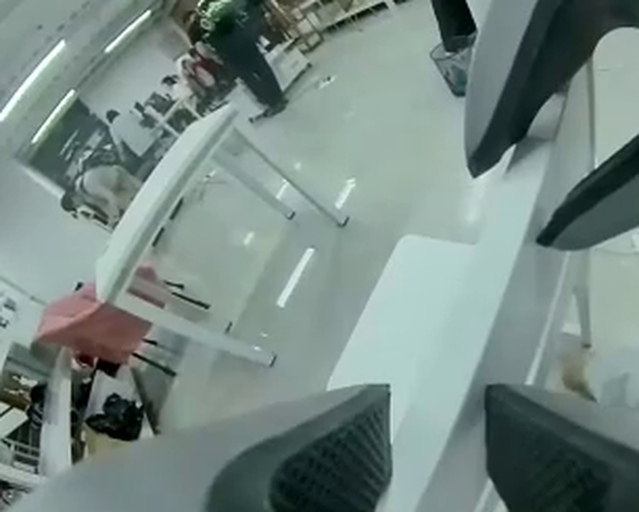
The depth of the surface at (x=303, y=335) is 1.47 metres.
From the look of it, the surface at (x=412, y=76) is 2.02 metres from the camera.
Of the two, the surface at (x=527, y=197) and the surface at (x=316, y=155), the one nearest the camera is the surface at (x=527, y=197).
The estimated depth of the surface at (x=349, y=222) from the camera is 1.63 metres.
